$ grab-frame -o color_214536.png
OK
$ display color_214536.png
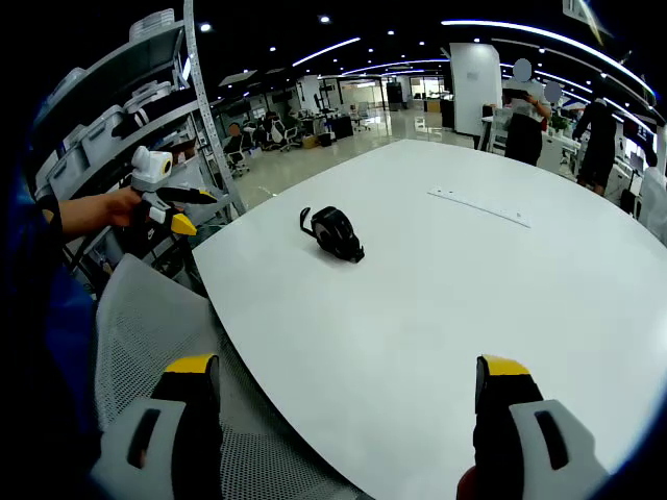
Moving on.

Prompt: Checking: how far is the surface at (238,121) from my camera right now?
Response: 4.81 metres

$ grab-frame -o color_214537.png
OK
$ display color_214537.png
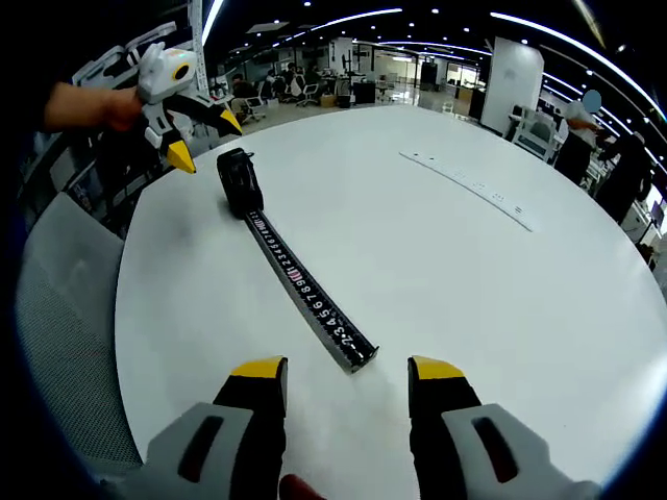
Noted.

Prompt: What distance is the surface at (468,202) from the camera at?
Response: 0.30 metres

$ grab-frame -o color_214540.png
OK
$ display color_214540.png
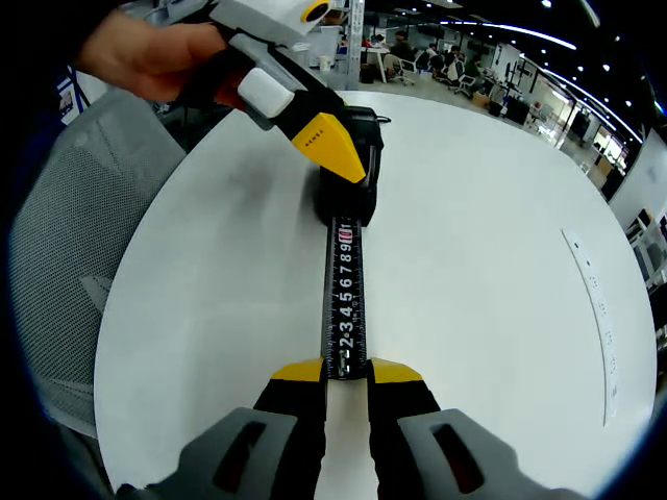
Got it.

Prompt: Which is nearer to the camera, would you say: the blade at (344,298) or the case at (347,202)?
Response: the blade

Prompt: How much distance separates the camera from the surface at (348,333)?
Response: 0.12 metres

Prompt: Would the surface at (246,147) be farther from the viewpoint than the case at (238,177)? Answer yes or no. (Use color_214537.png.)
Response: yes

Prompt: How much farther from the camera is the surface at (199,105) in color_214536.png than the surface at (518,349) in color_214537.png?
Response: 0.54 metres

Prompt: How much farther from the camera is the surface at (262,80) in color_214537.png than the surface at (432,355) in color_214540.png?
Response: 3.62 metres

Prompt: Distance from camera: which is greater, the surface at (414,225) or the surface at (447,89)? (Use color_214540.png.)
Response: the surface at (447,89)

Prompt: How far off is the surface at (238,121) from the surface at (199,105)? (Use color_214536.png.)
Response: 5.56 metres

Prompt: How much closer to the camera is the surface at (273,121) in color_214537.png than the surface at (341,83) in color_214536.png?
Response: 1.50 metres

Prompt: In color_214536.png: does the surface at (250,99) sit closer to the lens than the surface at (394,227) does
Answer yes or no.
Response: no

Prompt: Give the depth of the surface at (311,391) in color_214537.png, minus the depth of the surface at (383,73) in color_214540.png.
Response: -2.90 metres

